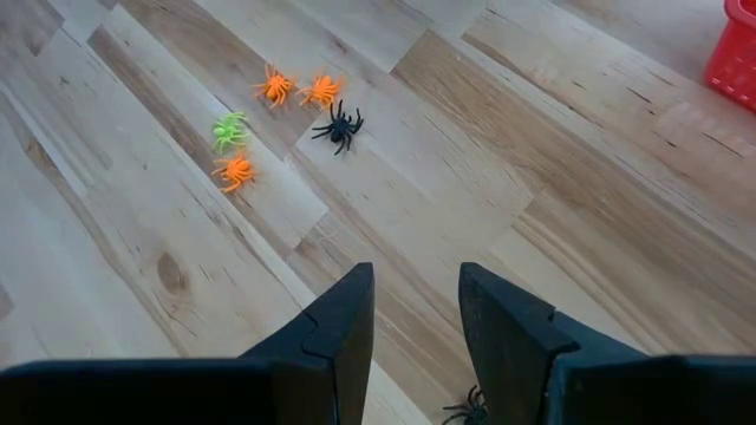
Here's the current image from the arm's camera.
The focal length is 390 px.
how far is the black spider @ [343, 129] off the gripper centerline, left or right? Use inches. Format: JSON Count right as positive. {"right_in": -1.5}
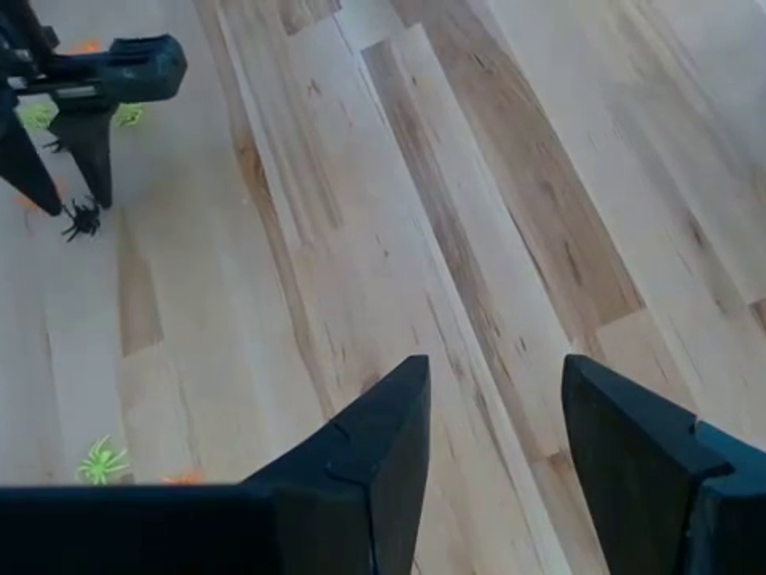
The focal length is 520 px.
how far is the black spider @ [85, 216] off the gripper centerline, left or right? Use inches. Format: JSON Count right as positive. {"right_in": -10.6}
